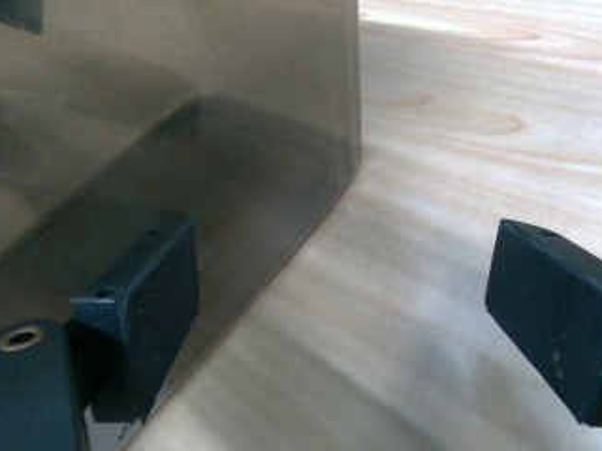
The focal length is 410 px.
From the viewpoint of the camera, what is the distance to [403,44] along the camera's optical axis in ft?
0.728

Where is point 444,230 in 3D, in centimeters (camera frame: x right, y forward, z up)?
(5.2, 14.6, -0.2)

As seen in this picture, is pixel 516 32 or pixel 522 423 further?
pixel 516 32

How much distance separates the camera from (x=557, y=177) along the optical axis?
14.8 centimetres

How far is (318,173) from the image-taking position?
15.2 cm

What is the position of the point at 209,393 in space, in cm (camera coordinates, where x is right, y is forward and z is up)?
(-2.9, 13.1, -5.4)

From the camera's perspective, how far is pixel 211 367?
0.447ft

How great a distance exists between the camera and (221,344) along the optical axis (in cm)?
14.0

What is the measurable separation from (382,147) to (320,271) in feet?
0.215

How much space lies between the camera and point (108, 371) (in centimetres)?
6.6

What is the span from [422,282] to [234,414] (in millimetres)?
73

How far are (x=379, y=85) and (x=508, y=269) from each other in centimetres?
13.9

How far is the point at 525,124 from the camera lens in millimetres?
167

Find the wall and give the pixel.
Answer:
(138, 121)

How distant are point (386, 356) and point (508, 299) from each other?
4.6 centimetres

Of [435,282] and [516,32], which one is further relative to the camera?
[516,32]

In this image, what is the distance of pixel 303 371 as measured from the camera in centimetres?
12.8

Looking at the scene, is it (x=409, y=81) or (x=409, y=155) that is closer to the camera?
(x=409, y=155)
